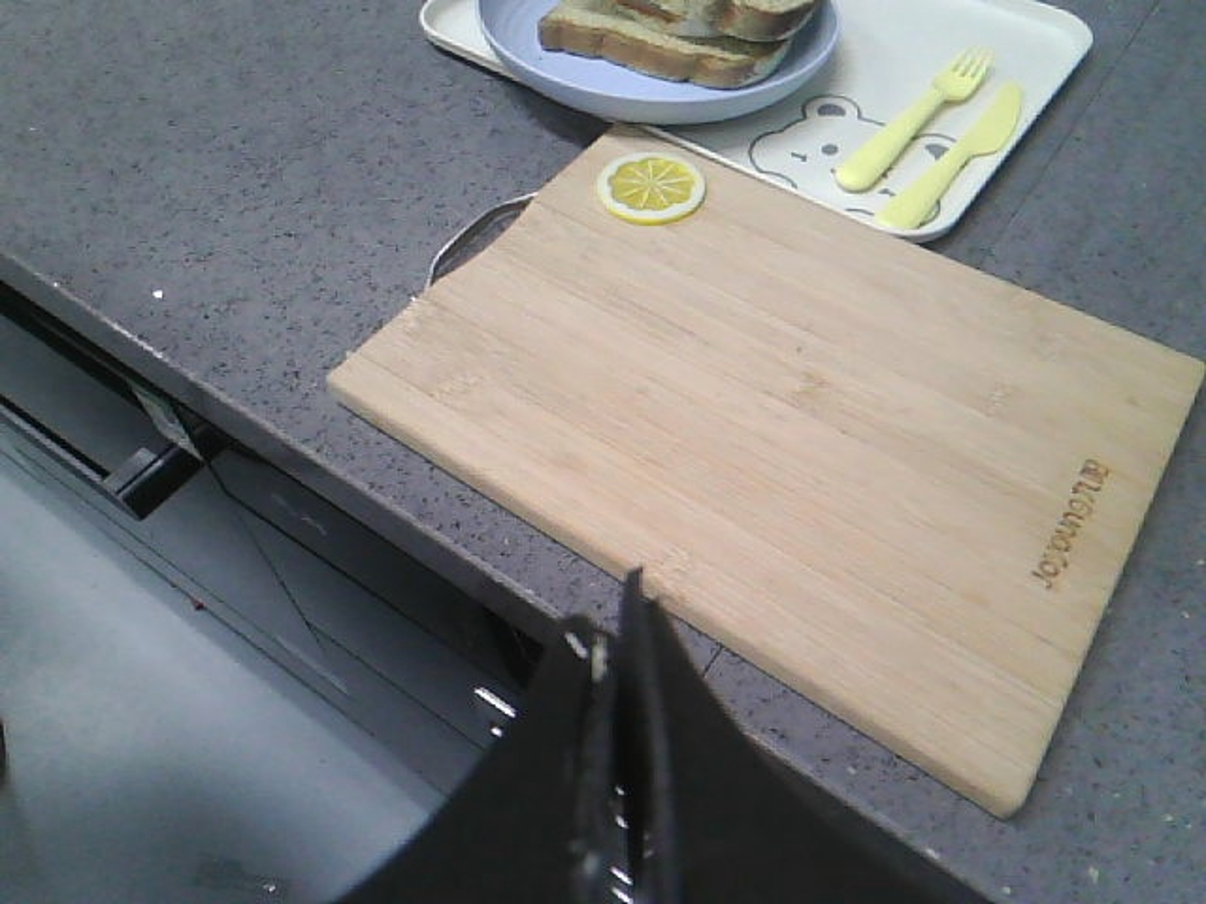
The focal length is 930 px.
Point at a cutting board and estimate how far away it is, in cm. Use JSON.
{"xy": [873, 460], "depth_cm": 39.6}
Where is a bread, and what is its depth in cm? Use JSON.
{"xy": [660, 55], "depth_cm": 55.3}
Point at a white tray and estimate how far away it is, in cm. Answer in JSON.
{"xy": [894, 46], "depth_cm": 61.0}
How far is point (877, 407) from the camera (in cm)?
41.3
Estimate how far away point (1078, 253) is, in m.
0.50
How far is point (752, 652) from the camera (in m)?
0.35
